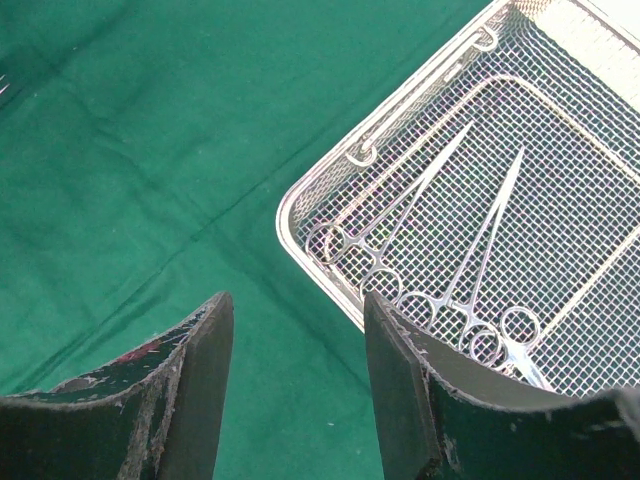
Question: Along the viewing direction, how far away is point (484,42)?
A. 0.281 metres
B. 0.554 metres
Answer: A.

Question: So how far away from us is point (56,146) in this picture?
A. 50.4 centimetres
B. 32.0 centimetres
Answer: B.

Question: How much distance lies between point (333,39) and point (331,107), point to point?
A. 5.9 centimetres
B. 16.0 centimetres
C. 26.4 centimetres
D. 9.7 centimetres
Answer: A.

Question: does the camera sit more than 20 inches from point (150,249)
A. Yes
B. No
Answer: B.

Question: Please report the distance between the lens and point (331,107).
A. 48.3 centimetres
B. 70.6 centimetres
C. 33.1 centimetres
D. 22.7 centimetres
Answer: C.

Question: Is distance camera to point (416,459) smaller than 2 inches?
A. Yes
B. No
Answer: B.

